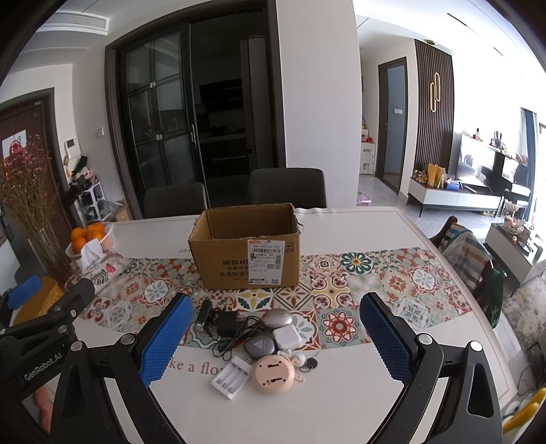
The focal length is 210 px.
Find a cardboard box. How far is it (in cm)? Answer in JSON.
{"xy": [239, 227], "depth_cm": 56.9}
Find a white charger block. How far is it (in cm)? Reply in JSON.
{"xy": [232, 378], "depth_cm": 30.5}
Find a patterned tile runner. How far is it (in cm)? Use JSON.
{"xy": [410, 279], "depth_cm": 47.5}
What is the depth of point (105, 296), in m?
0.465
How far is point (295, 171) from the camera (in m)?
0.971
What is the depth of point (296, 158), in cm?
153.5
